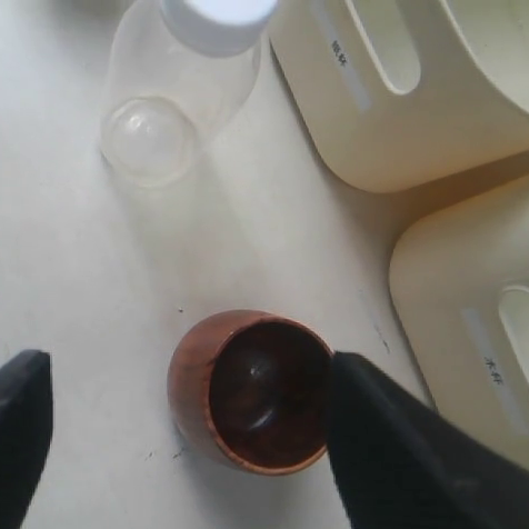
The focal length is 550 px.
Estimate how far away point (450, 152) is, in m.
0.265
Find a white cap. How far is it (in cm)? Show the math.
Position in the image: (221, 28)
Edges: (169, 28), (263, 28)
Span in pixels = 263 - 169 = 94 px
True span ≈ 3.2 cm
Depth = focal length · true span / span in pixels = 550 · 3.2 / 94 = 18.7 cm
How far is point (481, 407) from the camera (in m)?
0.295
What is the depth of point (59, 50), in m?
0.320
